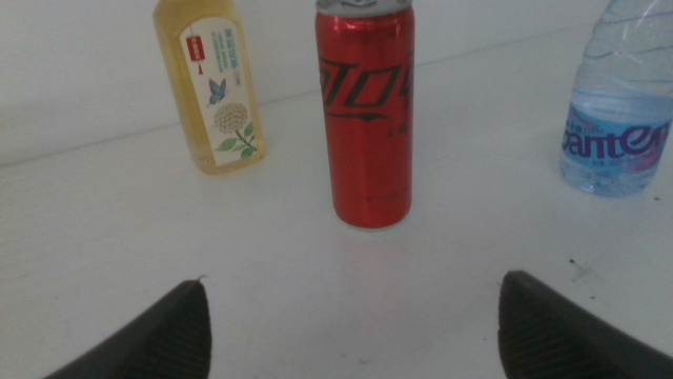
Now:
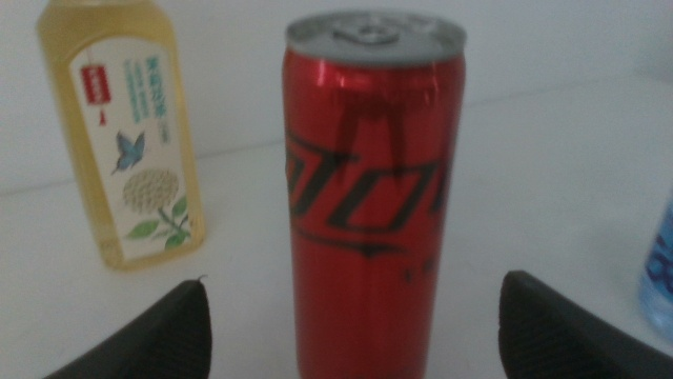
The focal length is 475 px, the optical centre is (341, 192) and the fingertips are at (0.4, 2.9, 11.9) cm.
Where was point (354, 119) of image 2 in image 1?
[355, 45]
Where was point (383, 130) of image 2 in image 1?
[370, 49]
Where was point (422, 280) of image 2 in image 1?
[400, 137]
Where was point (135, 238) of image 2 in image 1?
[222, 150]
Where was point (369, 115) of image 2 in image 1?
[363, 42]
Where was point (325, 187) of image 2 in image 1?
[342, 84]
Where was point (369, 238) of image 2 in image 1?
[367, 111]
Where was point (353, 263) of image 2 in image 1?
[359, 127]
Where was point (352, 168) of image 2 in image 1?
[356, 71]
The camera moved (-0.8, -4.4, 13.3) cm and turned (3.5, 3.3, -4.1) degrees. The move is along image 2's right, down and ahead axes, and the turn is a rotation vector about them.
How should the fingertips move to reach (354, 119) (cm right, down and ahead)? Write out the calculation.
In image 1: (355, 45)
Lens distortion: small
Corrected for the turn = (355, 45) rotated by (-3.5, -3.3, 4.1) degrees = (337, 77)
Shift in y = 77 − 119 = -42 px
Pixels from centre = 77 − 192 = -115 px
Depth = (focal length × move down − pixels from centre × move ahead) / shift = (475 × (-4.4) − (-115) × 13.3) / (-42) = (-2090 − (-1529.5)) / (-42) = -560.5 / (-42) = 13.3 cm
Right of the camera = (x − centre x) × depth / focal length = (354 − 341) × 13.3 / 475 = 0.4 cm
Down from the camera = (y − centre y) × depth / focal length = (119 − 192) × 13.3 / 475 = -2.0 cm
From the fingertips = (right, down, depth) − fingertips = (0.4, -2.0, 13.3) − (0.4, 2.9, 11.9) = (0.0, -4.9, 1.4) cm
Between the fingers? no
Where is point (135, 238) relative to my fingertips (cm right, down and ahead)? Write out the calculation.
In image 1: (222, 150)
Lens distortion: small
Corrected for the turn = (222, 150) rotated by (-3.5, -3.3, 4.1) degrees = (195, 169)
Shift in y = 169 − 238 = -69 px
Pixels from centre = 169 − 192 = -23 px
Depth = (focal length × move down − pixels from centre × move ahead) / shift = (475 × (-4.4) − (-23) × 13.3) / (-69) = (-2090 − (-305.9)) / (-69) = -1784.1 / (-69) = 25.9 cm
Right of the camera = (x − centre x) × depth / focal length = (135 − 341) × 25.9 / 475 = -11.2 cm
Down from the camera = (y − centre y) × depth / focal length = (238 − 192) × 25.9 / 475 = 2.5 cm
From the fingertips = (right, down, depth) − fingertips = (-11.2, 2.5, 25.9) − (0.4, 2.9, 11.9) = (-11.6, -0.4, 14.0) cm
Between the fingers? no
